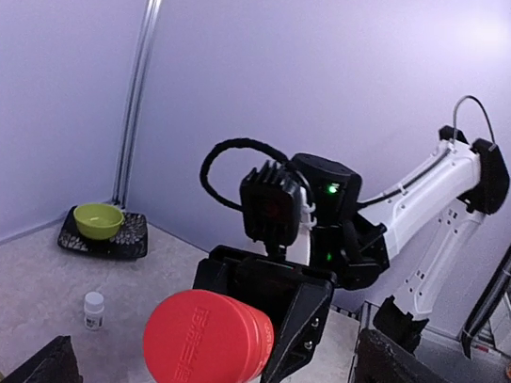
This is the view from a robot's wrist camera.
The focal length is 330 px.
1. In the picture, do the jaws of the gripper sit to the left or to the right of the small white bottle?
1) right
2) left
1) right
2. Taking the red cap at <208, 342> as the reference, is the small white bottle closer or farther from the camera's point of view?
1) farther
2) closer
1) farther
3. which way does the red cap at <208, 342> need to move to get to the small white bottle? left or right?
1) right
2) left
2) left
